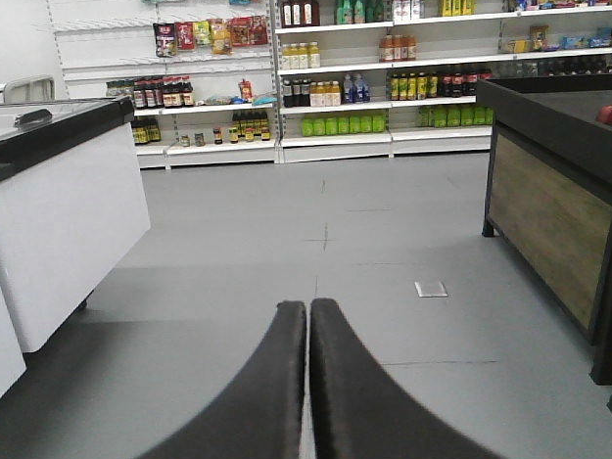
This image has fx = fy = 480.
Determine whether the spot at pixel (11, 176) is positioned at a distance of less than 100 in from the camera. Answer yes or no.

yes

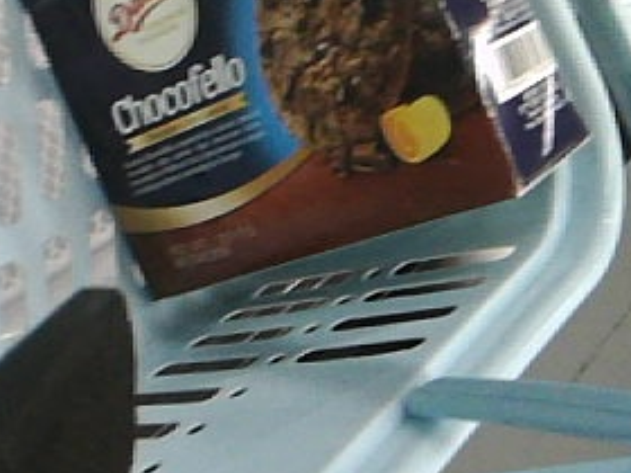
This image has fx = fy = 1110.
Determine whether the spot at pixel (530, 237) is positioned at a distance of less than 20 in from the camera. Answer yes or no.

yes

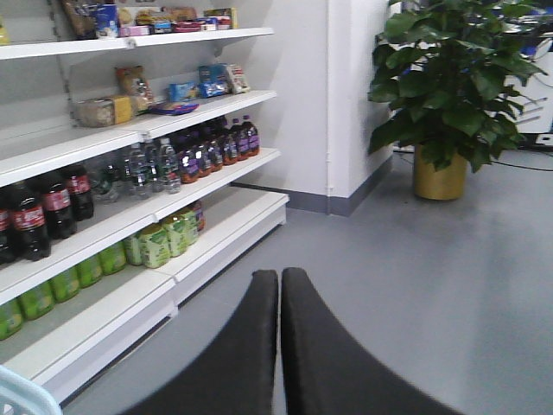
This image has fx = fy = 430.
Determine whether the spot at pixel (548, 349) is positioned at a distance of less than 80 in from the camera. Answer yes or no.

yes

